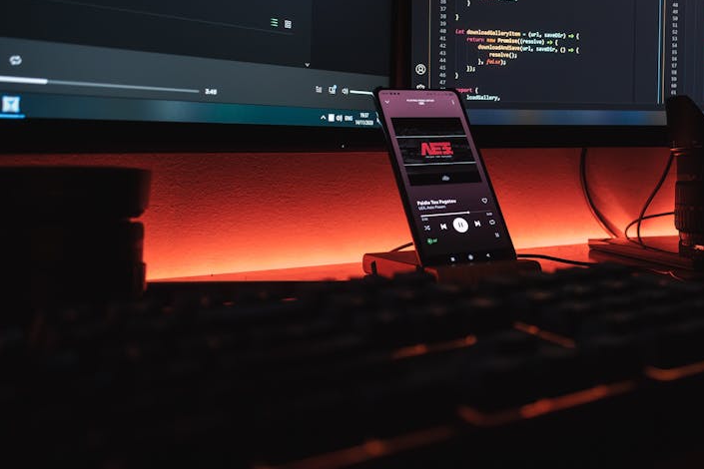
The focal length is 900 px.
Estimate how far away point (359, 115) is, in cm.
68.6
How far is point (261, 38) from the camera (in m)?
0.639
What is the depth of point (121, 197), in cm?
51.7
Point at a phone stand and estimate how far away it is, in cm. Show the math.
Location: (445, 270)
Edges: (361, 264), (539, 270)
Span in the image = sqrt((539 - 361)^2 + (270 - 264)^2) = 178 px
Actual span: about 12.6 cm
Distance = focal length * actual span / span in the image = 900 * 12.6 / 178 = 63.7 cm
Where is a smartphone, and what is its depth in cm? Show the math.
Location: (442, 178)
Edges: (406, 90), (476, 261)
Span in the image = sqrt((476 - 406)^2 + (261 - 90)^2) = 185 px
Actual span: about 13.6 cm
Distance = focal length * actual span / span in the image = 900 * 13.6 / 185 = 66.2 cm
